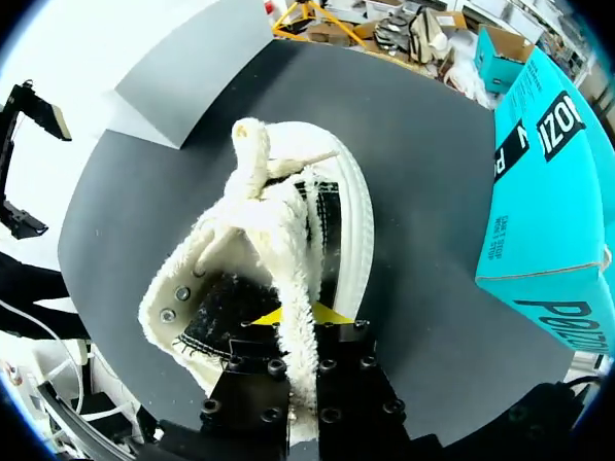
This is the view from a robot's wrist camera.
Input: What's the range from the camera to the dark insole near <223, 300>? Give it in centimeters.
Output: From the viewpoint of this photo, the dark insole near <223, 300> is 10.9 centimetres away.
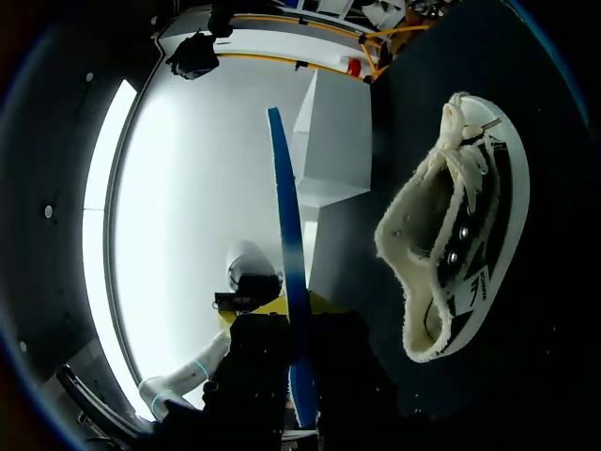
Input: What's the range from the camera to the shoe near <450, 244>? Give it in centimeters.
Output: From the viewpoint of this photo, the shoe near <450, 244> is 9.6 centimetres away.
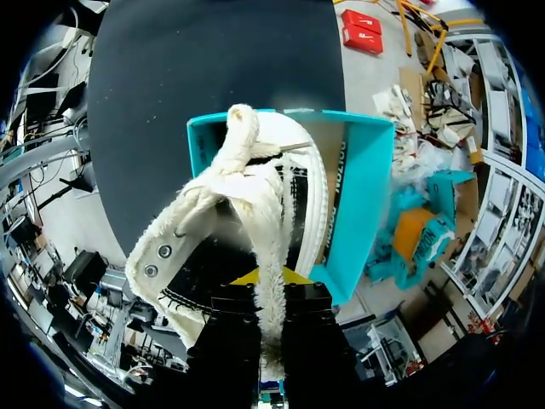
Input: What's the range from the camera to the spot at pixel <290, 296>? Give it in centimeters.
Output: From the viewpoint of this photo, the spot at pixel <290, 296> is 7.6 centimetres away.
